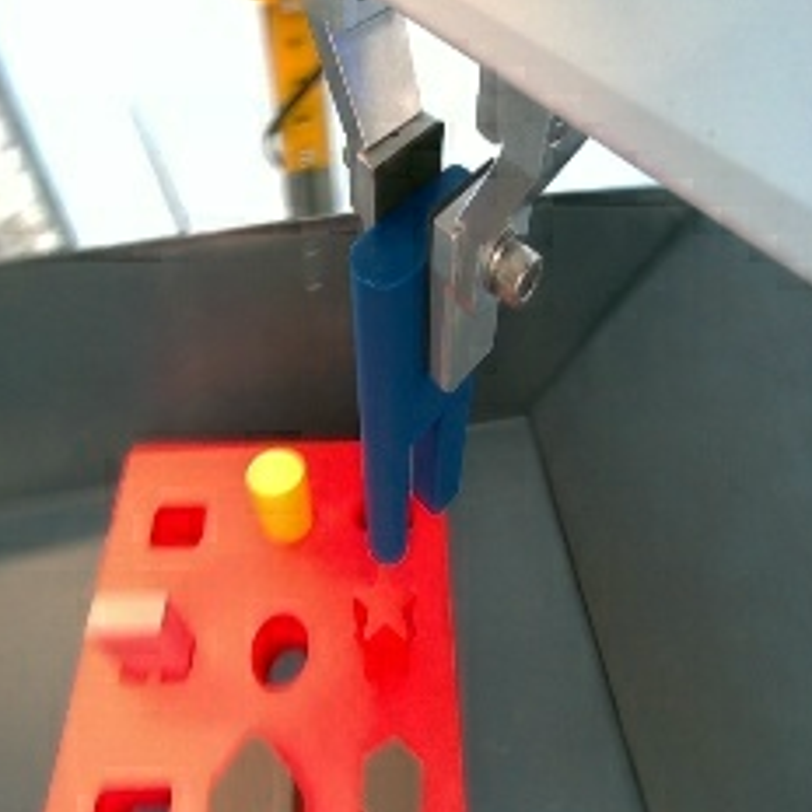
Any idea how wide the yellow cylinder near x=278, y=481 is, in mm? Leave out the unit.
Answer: 37
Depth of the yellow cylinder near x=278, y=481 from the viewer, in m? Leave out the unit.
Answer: 0.333
